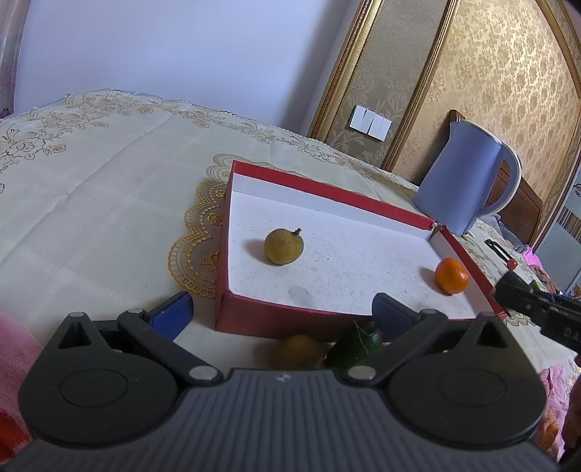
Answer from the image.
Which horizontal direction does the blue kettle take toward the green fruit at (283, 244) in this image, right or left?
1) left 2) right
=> 1
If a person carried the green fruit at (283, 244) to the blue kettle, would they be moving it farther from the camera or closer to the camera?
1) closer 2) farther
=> 2
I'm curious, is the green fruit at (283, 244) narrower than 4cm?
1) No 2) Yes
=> 2
